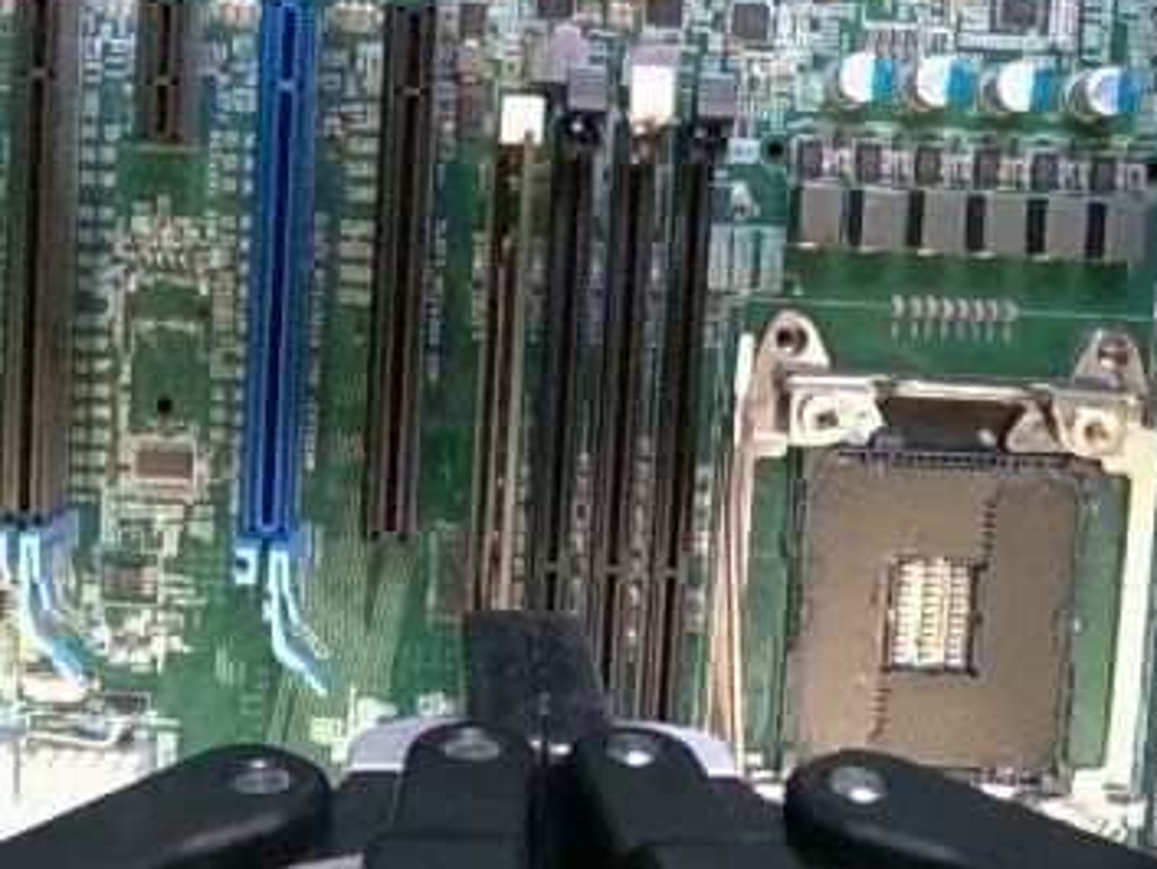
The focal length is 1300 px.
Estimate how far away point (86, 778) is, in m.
0.223
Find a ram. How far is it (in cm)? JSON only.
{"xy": [512, 368], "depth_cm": 22.0}
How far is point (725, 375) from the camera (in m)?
0.221
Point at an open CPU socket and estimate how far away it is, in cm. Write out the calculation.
Location: (942, 582)
Endpoints: (788, 562), (1148, 580)
Apparent size = √((1148 - 788)² + (580 - 562)²) = 360 px
True size ≈ 6.4 cm
Distance from the camera = focal length × true size / apparent size = 1300 × 6.4 / 360 = 23.1 cm
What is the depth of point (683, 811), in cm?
9.9
